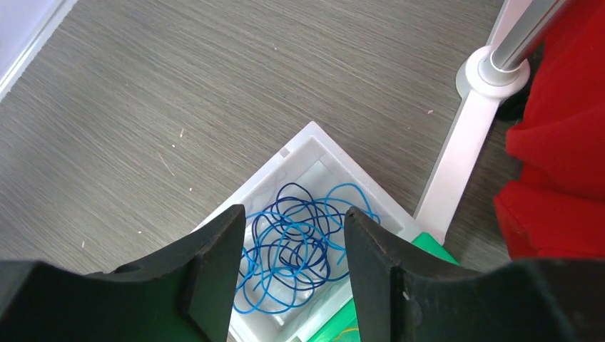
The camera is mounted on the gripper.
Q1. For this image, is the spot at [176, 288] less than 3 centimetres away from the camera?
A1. no

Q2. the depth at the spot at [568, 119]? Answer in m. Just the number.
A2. 0.18

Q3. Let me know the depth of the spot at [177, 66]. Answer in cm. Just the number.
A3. 37

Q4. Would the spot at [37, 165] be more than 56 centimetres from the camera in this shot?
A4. no

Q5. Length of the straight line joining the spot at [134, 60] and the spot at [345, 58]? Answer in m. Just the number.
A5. 0.26

